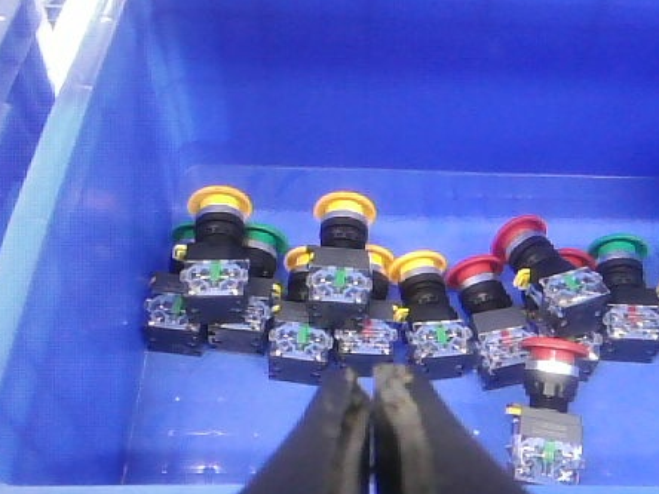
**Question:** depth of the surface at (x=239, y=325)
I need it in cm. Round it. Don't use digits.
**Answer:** forty-two centimetres

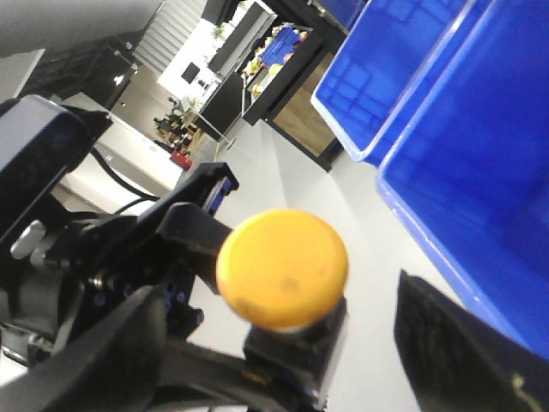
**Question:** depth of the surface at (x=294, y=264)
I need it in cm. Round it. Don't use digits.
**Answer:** twelve centimetres

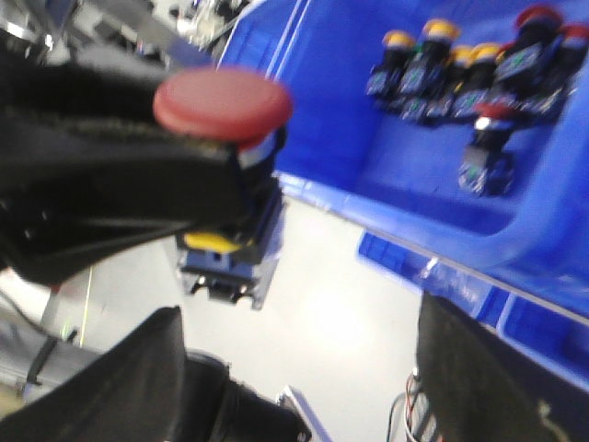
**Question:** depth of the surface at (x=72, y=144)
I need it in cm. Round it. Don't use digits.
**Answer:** twelve centimetres

